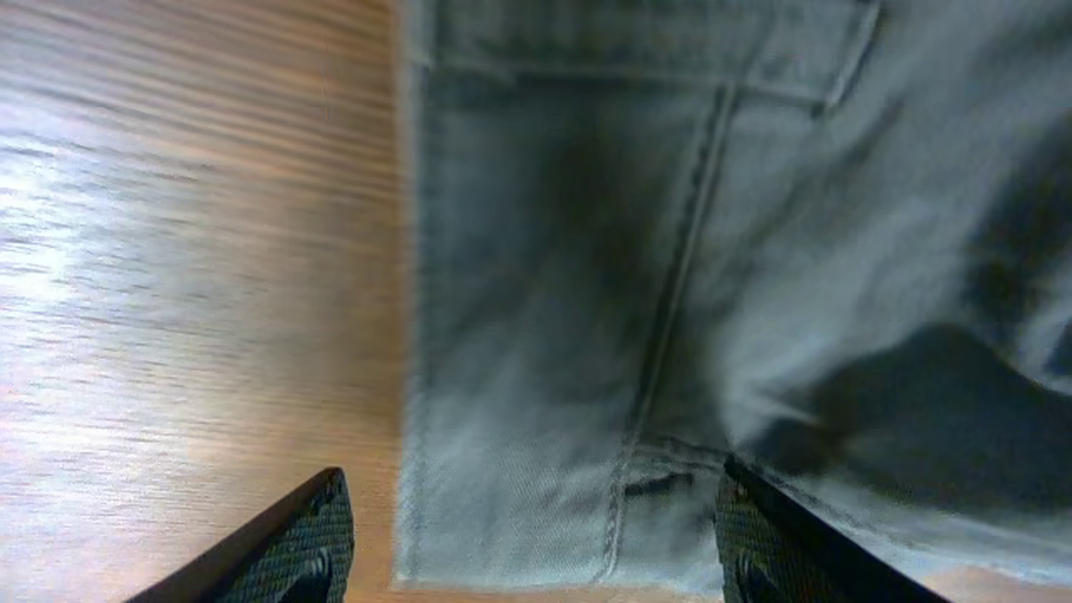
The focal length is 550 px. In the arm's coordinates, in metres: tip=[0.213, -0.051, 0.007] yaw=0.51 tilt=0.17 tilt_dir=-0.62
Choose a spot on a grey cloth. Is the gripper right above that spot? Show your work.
Grey cloth: at (742, 186)
Spot straight below the gripper: (526, 428)
Offset right in the image ≈ 0.032 m
Offset up in the image ≈ 0.051 m
Image right, in the arm's axes = (cos(yaw), sin(yaw)) = (cos(0.51), sin(0.51)) = (0.873, 0.488)
Image up, in the arm's axes = (-sin(yaw), cos(yaw)) = (-0.488, 0.873)
Move = offset right × image right + offset up × image up = 0.032 × (0.873, 0.488) + 0.051 × (-0.488, 0.873) = (0.003, 0.060) m
New position = tip + move = (0.213, -0.051) + (0.003, 0.060) = (0.216, 0.009) m
Length of the move = √(0.003² + 0.060²) = 0.060 m
Lined up (within 0.02 m)? 0.060 ≥ 0.02, so no
